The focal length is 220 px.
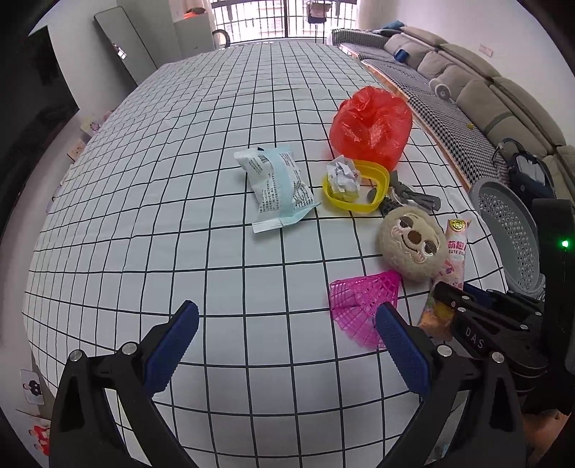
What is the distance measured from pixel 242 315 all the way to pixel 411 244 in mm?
166

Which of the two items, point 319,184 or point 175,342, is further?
point 319,184

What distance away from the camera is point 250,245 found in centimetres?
22.2

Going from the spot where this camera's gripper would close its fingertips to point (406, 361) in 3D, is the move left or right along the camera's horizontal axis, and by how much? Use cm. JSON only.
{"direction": "right", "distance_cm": 5.1}

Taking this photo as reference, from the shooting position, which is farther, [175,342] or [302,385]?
[302,385]

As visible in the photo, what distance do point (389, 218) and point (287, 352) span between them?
15.5 centimetres

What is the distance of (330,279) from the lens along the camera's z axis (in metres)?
0.20

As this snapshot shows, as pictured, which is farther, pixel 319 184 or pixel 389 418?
pixel 319 184

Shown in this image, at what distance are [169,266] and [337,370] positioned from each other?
7.74 inches

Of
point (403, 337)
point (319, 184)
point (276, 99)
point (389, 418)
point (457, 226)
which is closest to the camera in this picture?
point (403, 337)

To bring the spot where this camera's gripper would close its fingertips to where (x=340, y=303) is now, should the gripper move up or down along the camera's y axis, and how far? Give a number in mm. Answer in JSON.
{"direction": "down", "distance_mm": 22}

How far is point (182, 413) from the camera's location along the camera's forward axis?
0.461 feet

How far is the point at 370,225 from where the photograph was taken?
0.750ft

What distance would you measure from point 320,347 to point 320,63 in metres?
0.70

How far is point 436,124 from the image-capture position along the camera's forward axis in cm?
85.5

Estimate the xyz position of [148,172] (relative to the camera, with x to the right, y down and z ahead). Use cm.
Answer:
(-22.0, -10.9, 28.6)

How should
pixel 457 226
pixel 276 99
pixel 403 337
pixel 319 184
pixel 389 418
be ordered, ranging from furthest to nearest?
1. pixel 276 99
2. pixel 319 184
3. pixel 457 226
4. pixel 389 418
5. pixel 403 337

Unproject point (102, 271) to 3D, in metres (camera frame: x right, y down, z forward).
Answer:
(-0.239, 0.039, 0.209)

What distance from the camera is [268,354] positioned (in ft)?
0.56

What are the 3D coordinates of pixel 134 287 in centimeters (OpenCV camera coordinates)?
(-17.2, 5.2, 20.0)

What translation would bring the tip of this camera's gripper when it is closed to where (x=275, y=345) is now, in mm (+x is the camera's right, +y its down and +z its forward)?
(-10, 56, 45)

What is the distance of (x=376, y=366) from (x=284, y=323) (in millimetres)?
94

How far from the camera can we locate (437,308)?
162 mm

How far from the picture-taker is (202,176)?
271mm

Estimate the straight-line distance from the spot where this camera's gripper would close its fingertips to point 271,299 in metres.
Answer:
0.07

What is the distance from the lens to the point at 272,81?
1.372 feet

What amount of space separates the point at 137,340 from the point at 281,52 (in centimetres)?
89.1
